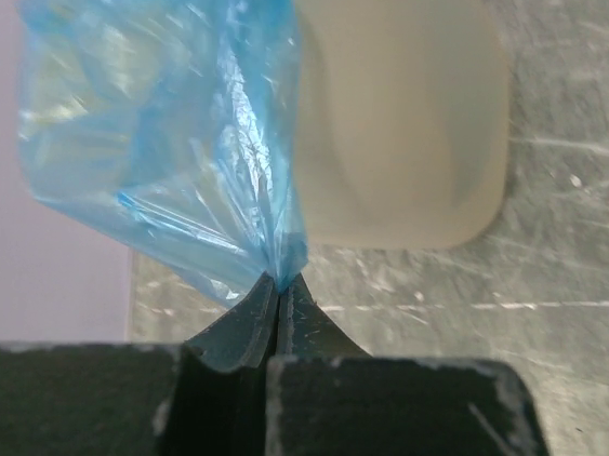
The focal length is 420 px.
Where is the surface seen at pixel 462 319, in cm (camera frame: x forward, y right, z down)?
(32.9, 12.3, 7.1)

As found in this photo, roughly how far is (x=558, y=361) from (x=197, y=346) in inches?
11.37

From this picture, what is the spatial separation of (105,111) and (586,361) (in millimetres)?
328

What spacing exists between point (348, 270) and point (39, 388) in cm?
37.6

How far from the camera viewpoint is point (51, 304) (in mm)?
584

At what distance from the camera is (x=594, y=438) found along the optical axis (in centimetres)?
26.6

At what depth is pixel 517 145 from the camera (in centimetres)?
32.3

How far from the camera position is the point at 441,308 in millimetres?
340

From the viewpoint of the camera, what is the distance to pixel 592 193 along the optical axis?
0.29 metres

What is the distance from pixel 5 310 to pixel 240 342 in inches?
23.36

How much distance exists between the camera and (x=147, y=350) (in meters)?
0.04

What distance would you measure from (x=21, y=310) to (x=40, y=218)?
126 millimetres

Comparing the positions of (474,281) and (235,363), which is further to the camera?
(474,281)

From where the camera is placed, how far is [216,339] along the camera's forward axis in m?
0.08

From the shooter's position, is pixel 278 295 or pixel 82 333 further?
pixel 82 333

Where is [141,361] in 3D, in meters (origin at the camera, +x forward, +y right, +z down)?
(0.034, -0.013, 0.011)

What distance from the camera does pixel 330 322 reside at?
9.5cm

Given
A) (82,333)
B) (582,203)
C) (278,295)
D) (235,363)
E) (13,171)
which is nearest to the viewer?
(235,363)

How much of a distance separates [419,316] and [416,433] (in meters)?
0.34

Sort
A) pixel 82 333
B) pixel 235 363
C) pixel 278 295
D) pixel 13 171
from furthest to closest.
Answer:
pixel 82 333
pixel 13 171
pixel 278 295
pixel 235 363

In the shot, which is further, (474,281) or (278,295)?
(474,281)

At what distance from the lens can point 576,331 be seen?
0.28 metres

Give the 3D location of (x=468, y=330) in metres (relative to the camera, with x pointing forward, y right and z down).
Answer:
(0.324, 0.126, 0.078)
